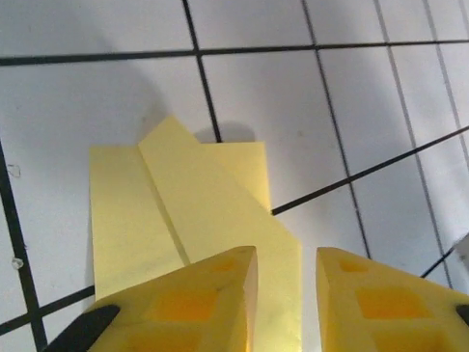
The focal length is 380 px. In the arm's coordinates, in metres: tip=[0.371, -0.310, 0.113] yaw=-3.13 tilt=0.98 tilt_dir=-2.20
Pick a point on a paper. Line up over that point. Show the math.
Paper: at (205, 211)
Spot straight below the gripper: (127, 249)
Error right in the image: about 0.038 m
Error up in the image: about 0.019 m
Image right, in the arm's axes = (cos(yaw), sin(yaw)) = (cos(-3.13), sin(-3.13)) = (-1.000, -0.012)
Image up, in the arm's axes = (-sin(yaw), cos(yaw)) = (0.012, -1.000)
Move = error right * image right + error up * image up = 0.038 * (-1.000, -0.012) + 0.019 * (0.012, -1.000) = (-0.038, -0.019) m
New position = tip + move = (0.371, -0.310) + (-0.038, -0.019) = (0.333, -0.329) m
Length of the move = sqrt((-0.038)^2 + (-0.019)^2) = 0.042 m
Lined up before moving (within 0.02 m)? 0.042 >= 0.02, so no
